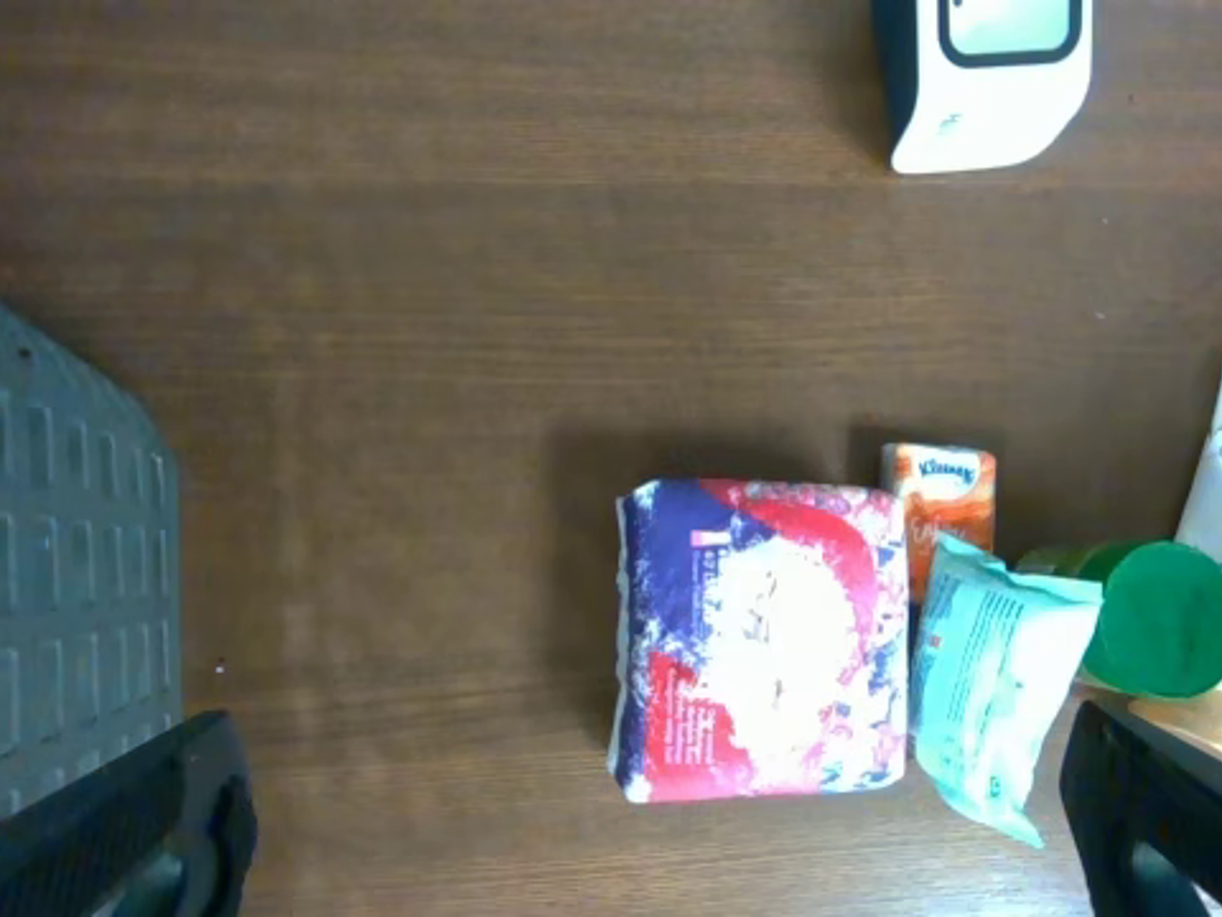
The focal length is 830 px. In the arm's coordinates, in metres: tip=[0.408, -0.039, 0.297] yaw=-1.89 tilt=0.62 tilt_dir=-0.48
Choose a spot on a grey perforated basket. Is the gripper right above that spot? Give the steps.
Grey perforated basket: pixel (11, 482)
Spot straight below the gripper: (586, 627)
Error right in the image ≈ -0.177 m
Error up in the image ≈ 0.048 m
Image right, in the arm's axes = (cos(yaw), sin(yaw)) = (cos(-1.89), sin(-1.89)) = (-0.314, -0.949)
Image up, in the arm's axes = (-sin(yaw), cos(yaw)) = (0.949, -0.314)
Move = error right × image right + error up × image up = -0.177 × (-0.314, -0.949) + 0.048 × (0.949, -0.314) = (0.101, 0.153) m
Target = tip + move = (0.408, -0.039) + (0.101, 0.153) = (0.509, 0.114) m
Distance to move = √(0.101² + 0.153²) = 0.183 m
Lined up (within 0.02 m)? 0.183 ≥ 0.02, so no
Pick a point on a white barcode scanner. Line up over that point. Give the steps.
White barcode scanner: pixel (983, 59)
Spot straight below the gripper: (586, 627)
Error right in the image ≈ 0.178 m
Error up in the image ≈ 0.266 m
Image right, in the arm's axes = (cos(yaw), sin(yaw)) = (cos(-1.89), sin(-1.89)) = (-0.314, -0.949)
Image up, in the arm's axes = (-sin(yaw), cos(yaw)) = (0.949, -0.314)
Move = error right × image right + error up × image up = 0.178 × (-0.314, -0.949) + 0.266 × (0.949, -0.314) = (0.197, -0.252) m
Target = tip + move = (0.408, -0.039) + (0.197, -0.252) = (0.605, -0.291) m
Distance to move = √(0.197² + (-0.252)²) = 0.320 m
Lined up already (within 0.02 m)? 0.320 ≥ 0.02, so no
